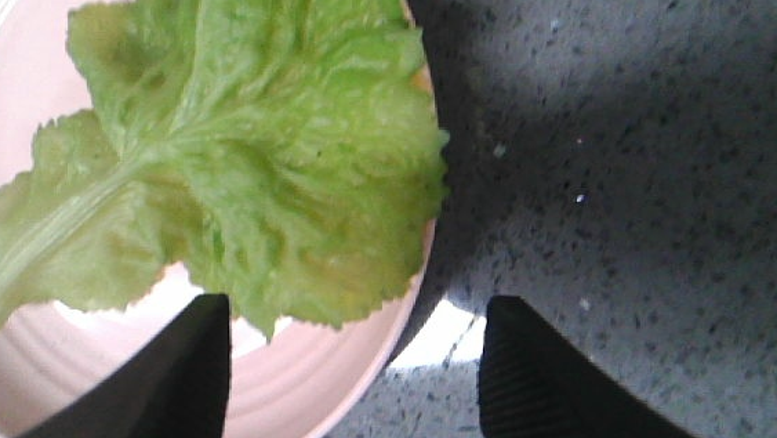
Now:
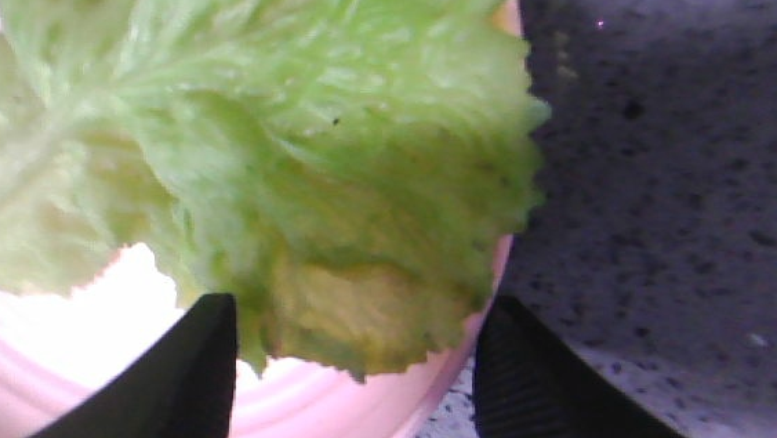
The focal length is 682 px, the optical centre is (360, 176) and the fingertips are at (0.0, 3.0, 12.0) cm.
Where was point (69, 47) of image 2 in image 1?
[139, 114]
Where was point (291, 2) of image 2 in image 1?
[290, 79]
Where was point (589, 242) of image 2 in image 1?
[474, 240]
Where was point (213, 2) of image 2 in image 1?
[239, 80]
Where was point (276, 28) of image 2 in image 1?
[280, 95]
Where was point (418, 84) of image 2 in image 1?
[369, 124]
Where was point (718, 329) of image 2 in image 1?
[558, 298]
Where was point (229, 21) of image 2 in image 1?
[249, 92]
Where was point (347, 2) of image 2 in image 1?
[324, 74]
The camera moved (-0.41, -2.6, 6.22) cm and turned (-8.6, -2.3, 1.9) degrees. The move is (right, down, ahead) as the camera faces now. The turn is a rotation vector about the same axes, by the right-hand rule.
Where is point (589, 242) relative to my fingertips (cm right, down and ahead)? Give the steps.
Match in image 1: (474, 240)
Lens distortion: small
With the camera's turn undone = (474, 240) rotated by (8.6, 2.3, -1.9) degrees = (502, 133)
Disparity in y = 133 - 242 = -109 px
Pixels from centre = 133 - 176 = -43 px
Depth = (focal length · move down - pixels from centre · move ahead) / disparity = (682 · (-2.6) - (-43) · 6.22) / (-109) = (-1773.2 - (-267.46)) / (-109) = -1505.74 / (-109) = 13.8 cm
Right of the camera = (x - centre x) · depth / focal length = (589 - 360) · 13.8 / 682 = 4.6 cm
Down from the camera = (y - centre y) · depth / focal length = (242 - 176) · 13.8 / 682 = 1.3 cm
From the fingertips = (right, down, depth) - fingertips = (4.6, 1.3, 13.8) - (0.0, 3.0, 12.0) = (4.6, -1.7, 1.8) cm
Between the fingers? no
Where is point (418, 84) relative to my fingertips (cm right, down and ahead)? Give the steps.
Match in image 1: (369, 124)
Lens distortion: small
With the camera's turn undone = (369, 124) rotated by (8.6, 2.3, -1.9) degrees = (393, 18)
Disparity in y = 18 - 84 = -66 px
Pixels from centre = 18 - 176 = -158 px
Depth = (focal length · move down - pixels from centre · move ahead) / disparity = (682 · (-2.6) - (-158) · 6.22) / (-66) = (-1773.2 - (-982.76)) / (-66) = -790.44 / (-66) = 12.0 cm
Right of the camera = (x - centre x) · depth / focal length = (418 - 360) · 12.0 / 682 = 1.0 cm
Down from the camera = (y - centre y) · depth / focal length = (84 - 176) · 12.0 / 682 = -1.6 cm
From the fingertips = (right, down, depth) - fingertips = (1.0, -1.6, 12.0) - (0.0, 3.0, 12.0) = (1.0, -4.6, 0.0) cm
Between the fingers? no
